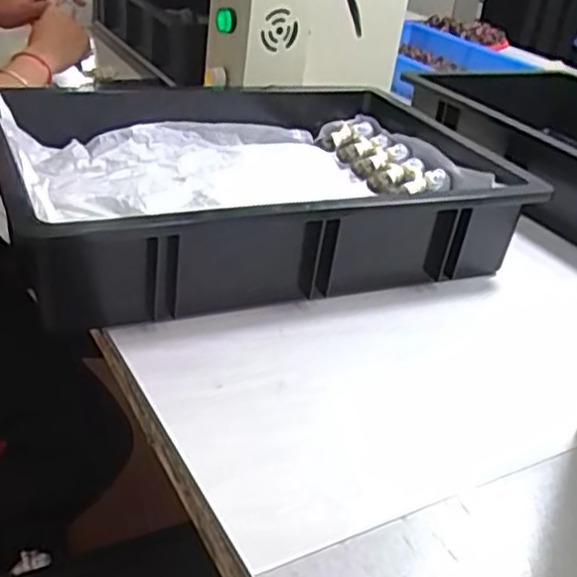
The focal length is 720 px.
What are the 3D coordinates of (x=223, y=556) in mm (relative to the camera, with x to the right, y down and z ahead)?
(-34, 141, 382)

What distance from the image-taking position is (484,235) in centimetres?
65.2

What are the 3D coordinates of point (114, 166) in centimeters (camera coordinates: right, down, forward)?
(-16.5, -11.6, 67.9)

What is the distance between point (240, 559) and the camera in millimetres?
369

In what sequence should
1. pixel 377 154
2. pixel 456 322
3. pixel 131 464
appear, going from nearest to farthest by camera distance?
pixel 456 322, pixel 377 154, pixel 131 464

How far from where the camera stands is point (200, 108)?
0.748 m

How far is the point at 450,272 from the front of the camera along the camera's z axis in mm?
637

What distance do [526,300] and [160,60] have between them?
2.267 feet

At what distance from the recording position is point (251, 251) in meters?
0.526

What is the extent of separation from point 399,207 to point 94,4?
97.9 centimetres

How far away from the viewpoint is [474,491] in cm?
43.1

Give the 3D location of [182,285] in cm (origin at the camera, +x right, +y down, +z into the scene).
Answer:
(-7.7, -0.2, 52.3)

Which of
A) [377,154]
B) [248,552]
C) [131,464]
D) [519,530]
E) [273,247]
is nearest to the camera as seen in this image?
[248,552]

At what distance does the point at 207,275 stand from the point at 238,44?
43.8cm

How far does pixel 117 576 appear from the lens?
613 millimetres

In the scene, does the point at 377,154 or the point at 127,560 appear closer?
the point at 127,560

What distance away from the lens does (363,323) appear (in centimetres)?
57.7

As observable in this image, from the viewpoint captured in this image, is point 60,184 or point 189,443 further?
point 60,184

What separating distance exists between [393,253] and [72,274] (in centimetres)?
48.6

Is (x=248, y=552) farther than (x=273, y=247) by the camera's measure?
No

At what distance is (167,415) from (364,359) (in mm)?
163

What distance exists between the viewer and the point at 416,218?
0.576 meters

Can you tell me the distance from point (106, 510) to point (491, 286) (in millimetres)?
616
